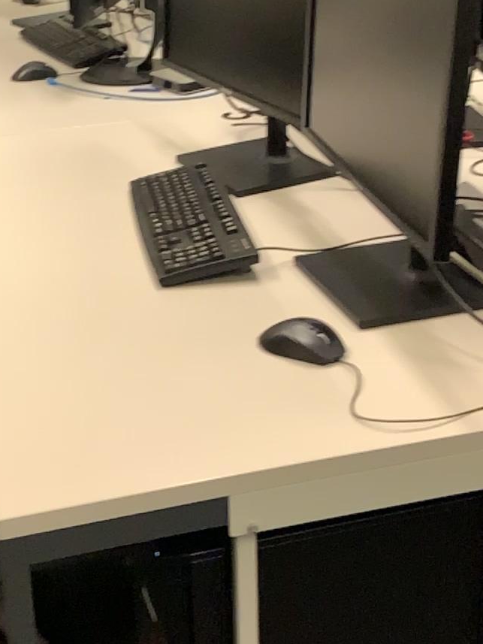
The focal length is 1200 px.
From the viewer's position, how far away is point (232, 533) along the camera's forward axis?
142 cm

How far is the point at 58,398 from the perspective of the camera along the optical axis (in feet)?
5.03

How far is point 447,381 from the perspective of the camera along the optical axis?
1557 millimetres

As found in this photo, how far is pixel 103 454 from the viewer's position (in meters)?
1.41

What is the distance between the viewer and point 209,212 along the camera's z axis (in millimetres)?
2017

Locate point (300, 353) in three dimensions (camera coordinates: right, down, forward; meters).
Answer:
(0.08, 0.04, 1.60)

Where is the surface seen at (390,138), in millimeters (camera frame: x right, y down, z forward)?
(206, -253, 1656)

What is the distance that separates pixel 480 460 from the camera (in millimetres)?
1487

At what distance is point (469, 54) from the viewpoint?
1.42m

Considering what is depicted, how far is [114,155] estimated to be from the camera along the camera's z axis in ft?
7.93

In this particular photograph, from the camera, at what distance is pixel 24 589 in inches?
54.3
